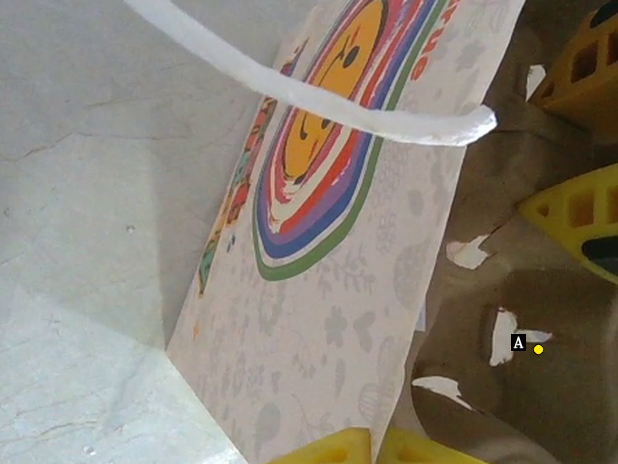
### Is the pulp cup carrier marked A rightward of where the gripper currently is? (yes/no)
Yes.

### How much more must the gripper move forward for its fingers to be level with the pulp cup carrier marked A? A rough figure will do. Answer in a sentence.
The axial distance from the jaws to the pulp cup carrier marked A is 89 millimetres.

